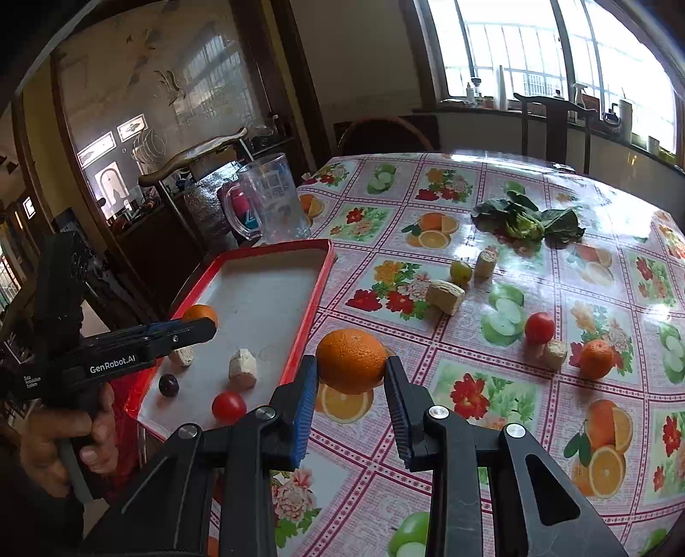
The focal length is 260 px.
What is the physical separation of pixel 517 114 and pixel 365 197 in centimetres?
128.1

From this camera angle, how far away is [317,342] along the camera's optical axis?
26.7 cm

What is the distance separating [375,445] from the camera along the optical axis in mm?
177

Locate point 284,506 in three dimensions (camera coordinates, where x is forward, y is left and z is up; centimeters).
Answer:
(14.9, 4.9, -16.1)

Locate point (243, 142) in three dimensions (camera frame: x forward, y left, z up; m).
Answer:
(0.803, 0.391, 0.566)

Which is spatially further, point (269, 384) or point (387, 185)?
point (387, 185)

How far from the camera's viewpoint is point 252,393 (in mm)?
232

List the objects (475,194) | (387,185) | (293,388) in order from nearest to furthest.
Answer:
(293,388) → (475,194) → (387,185)

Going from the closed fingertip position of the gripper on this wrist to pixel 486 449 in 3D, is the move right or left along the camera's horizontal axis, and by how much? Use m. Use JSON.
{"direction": "right", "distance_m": 0.040}

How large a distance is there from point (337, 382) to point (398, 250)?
26.5 centimetres

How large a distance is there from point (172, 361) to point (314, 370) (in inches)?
10.18

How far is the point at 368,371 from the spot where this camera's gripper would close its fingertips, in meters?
0.018

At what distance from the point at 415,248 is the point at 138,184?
766 mm

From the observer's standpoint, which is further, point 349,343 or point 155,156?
point 155,156

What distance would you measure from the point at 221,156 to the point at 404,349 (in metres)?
0.905

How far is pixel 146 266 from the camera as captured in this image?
3.190ft

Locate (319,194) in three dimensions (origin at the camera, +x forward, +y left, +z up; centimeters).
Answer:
(48.3, 5.7, 19.4)

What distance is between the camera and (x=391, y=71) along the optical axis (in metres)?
1.196

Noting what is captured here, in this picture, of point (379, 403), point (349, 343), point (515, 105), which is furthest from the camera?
point (515, 105)

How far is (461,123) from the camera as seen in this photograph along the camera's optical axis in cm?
120.8

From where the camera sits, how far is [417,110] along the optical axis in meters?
1.322

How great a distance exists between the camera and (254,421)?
0.228 ft

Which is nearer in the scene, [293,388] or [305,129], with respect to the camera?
[293,388]

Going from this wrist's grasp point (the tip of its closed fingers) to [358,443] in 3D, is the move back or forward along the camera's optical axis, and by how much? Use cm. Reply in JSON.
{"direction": "forward", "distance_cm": 5.1}

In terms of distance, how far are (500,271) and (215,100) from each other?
171.8 centimetres

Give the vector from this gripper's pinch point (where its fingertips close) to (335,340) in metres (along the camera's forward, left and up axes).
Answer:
(-0.008, 0.007, 0.015)

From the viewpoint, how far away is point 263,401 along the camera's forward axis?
0.223 meters
